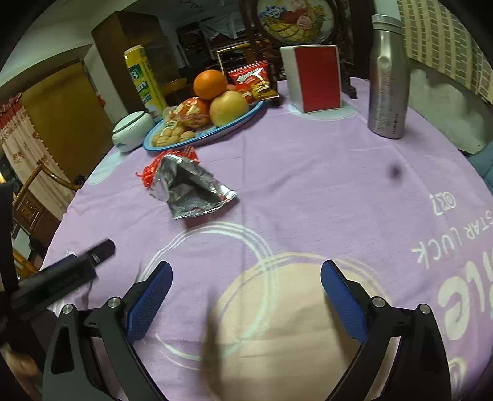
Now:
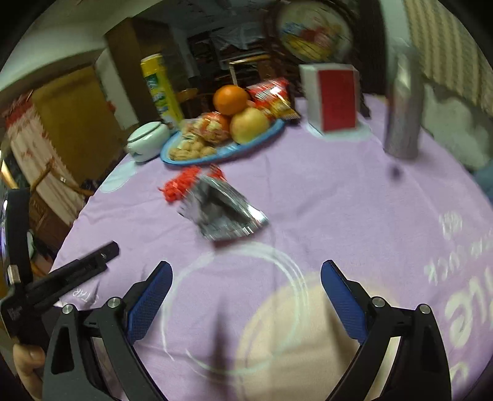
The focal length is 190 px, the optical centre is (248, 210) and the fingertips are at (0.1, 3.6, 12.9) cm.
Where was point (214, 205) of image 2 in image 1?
[186, 186]
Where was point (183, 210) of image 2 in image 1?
[154, 191]
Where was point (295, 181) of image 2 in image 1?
[272, 160]
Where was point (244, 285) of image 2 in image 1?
[213, 266]
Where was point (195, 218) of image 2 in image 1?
[165, 198]
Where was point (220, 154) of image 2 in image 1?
[198, 137]
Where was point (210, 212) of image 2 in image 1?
[182, 193]
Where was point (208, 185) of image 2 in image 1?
[176, 165]
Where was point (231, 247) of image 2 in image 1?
[202, 227]
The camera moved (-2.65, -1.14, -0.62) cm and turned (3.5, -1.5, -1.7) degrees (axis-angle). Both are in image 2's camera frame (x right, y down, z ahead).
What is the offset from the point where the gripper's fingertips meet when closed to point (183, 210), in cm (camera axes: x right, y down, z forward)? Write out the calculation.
Match in image 1: (154, 191)
Lens distortion: too large to triangulate
Estimated depth ≈ 20.3 cm
Right of the camera ≈ -7.2 cm
Down from the camera ≈ 0.0 cm
From the fingertips = (right, down, depth) − fingertips = (-7.2, 0.0, 20.3) − (0.1, 3.6, 12.9) = (-7.3, -3.6, 7.4) cm
Is that point where the fingertips would close? no
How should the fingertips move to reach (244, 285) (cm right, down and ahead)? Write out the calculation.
Match in image 1: (213, 266)
Lens distortion: small
Corrected for the turn = (213, 266) rotated by (-3.5, 1.5, 1.7) degrees = (216, 278)
Shift in x = 216 − 244 = -28 px
Pixels from centre = 216 − 248 = -32 px
Depth = (focal length × move right − pixels from centre × move ahead) ÷ shift = (190 × (-2.65) − (-32) × (-0.62)) ÷ (-28) = (-503.5 − 19.84) ÷ (-28) = -523.34 ÷ (-28) = 18.7 cm
Right of the camera ≈ -0.4 cm
Down from the camera ≈ 7.8 cm
From the fingertips = (right, down, depth) − fingertips = (-0.4, 7.8, 18.7) − (0.1, 3.6, 12.9) = (-0.5, 4.2, 5.8) cm
Is that point where the fingertips would close? no
